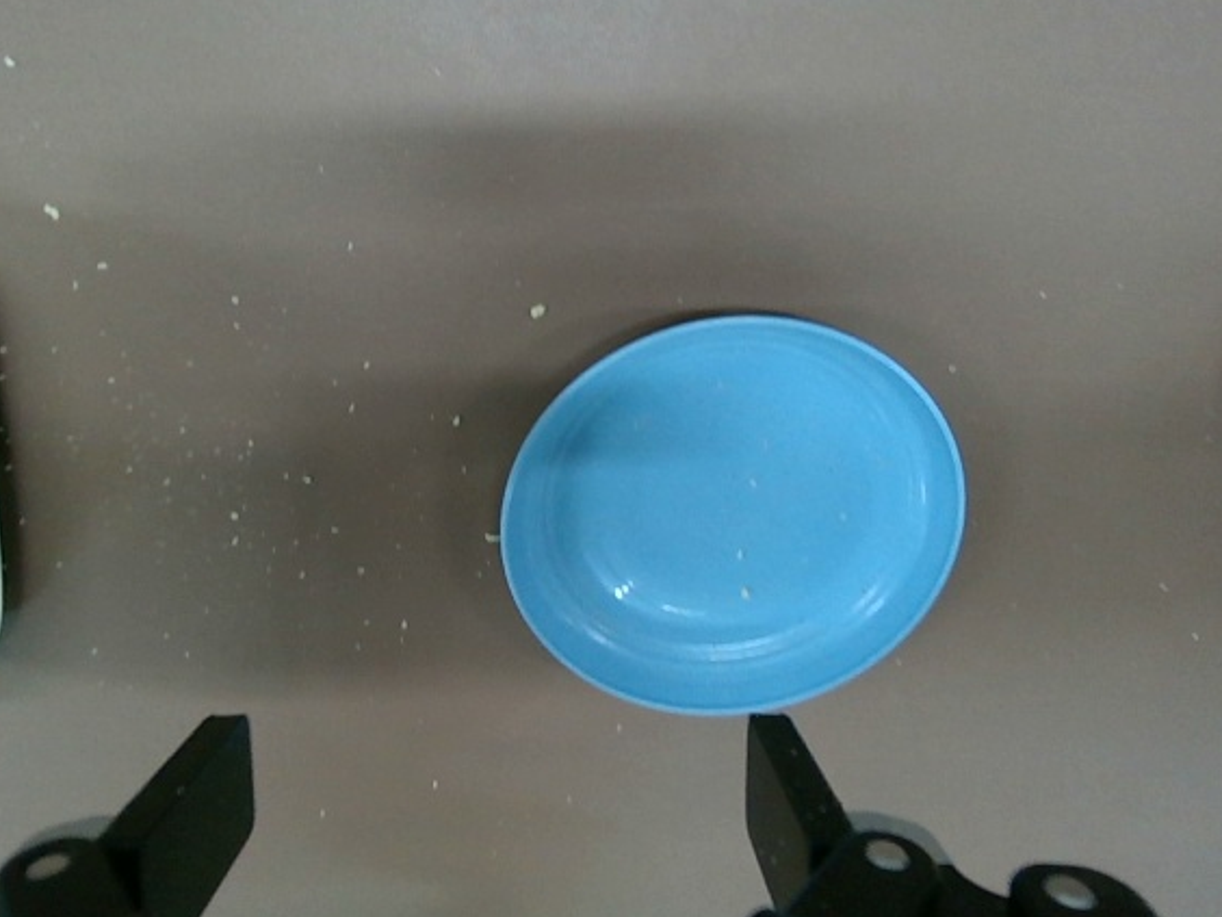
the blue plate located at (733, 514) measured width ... 19.8 centimeters
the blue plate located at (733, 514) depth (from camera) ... 38.0 centimeters
